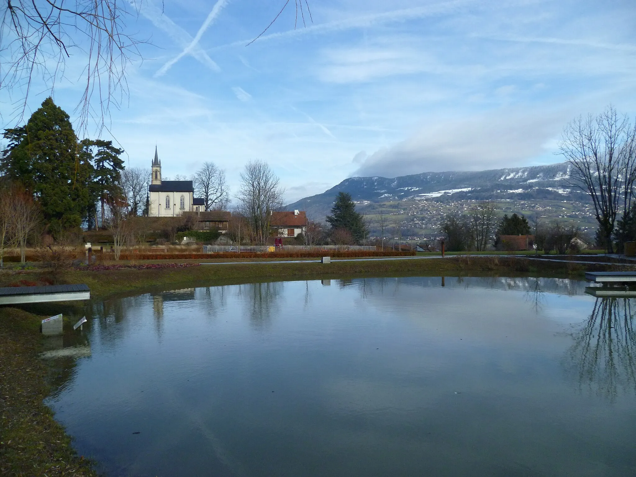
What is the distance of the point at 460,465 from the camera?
459 cm

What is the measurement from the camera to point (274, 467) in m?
4.61

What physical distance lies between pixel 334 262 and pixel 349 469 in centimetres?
2396

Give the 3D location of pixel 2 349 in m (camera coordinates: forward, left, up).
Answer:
(8.40, 6.13, -2.16)

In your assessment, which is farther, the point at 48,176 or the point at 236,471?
the point at 48,176

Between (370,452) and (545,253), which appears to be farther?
(545,253)

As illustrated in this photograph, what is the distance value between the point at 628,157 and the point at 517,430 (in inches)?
1208

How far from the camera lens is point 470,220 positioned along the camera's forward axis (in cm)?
5569

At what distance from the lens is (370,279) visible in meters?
23.2

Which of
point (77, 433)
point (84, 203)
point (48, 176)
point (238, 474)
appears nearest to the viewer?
point (238, 474)

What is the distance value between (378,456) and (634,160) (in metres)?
32.3

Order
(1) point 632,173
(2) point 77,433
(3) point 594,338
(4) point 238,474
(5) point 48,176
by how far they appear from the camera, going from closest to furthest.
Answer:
(4) point 238,474 → (2) point 77,433 → (3) point 594,338 → (5) point 48,176 → (1) point 632,173

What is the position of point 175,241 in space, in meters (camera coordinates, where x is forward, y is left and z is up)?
(41.16, 13.57, -0.25)

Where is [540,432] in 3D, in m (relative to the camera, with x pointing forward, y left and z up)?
(5.29, -2.72, -2.38)

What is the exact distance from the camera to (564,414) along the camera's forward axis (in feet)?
18.9

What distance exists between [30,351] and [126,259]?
63.1ft

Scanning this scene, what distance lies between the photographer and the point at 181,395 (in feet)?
21.8

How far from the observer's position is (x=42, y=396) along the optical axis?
6.56 metres

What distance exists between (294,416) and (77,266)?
19.0 metres

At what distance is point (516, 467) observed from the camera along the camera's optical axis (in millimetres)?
4539

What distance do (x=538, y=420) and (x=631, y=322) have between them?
827 cm

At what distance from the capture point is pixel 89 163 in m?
6.02

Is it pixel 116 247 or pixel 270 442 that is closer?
pixel 270 442
